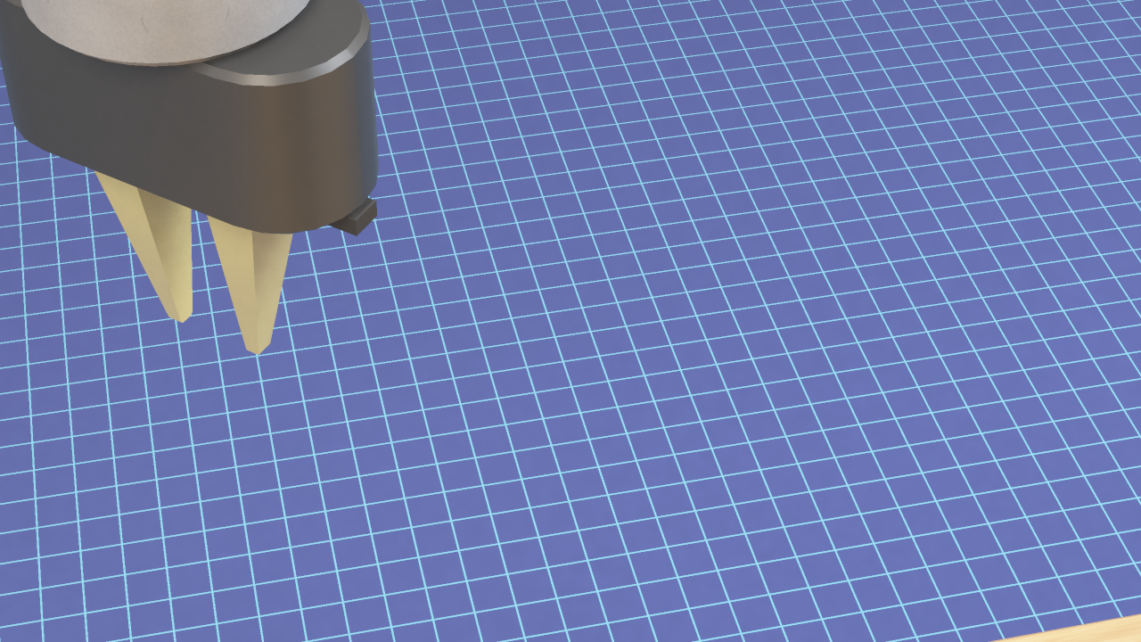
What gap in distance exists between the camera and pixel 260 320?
0.57 m

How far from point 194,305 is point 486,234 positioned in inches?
10.88

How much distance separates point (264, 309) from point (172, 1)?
4.77 inches

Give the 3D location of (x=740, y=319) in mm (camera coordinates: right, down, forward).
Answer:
(151, -1, 1825)

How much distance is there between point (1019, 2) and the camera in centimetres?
220.6

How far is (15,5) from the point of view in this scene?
0.51 meters

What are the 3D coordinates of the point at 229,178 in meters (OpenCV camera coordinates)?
(-0.084, -0.035, 0.508)

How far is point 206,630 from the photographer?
1.56m

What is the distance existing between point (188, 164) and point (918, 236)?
1463 mm

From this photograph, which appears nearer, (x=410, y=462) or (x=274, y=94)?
(x=274, y=94)

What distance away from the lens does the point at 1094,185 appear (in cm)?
197.2

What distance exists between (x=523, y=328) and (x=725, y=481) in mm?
249

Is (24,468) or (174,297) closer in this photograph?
(174,297)

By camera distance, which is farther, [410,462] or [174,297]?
[410,462]

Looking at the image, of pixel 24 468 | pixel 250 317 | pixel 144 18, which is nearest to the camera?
pixel 144 18

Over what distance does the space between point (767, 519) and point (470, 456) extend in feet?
0.82

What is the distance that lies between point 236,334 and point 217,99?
1.33 m

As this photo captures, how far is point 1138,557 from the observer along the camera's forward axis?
162.2cm

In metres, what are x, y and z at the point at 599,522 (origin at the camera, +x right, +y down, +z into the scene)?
(0.023, 0.162, 1.644)

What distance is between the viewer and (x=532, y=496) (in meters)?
1.67

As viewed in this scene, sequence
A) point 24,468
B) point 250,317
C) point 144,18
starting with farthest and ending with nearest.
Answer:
point 24,468 > point 250,317 > point 144,18

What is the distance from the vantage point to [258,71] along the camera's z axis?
48.7 cm

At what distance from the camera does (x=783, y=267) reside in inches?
73.94
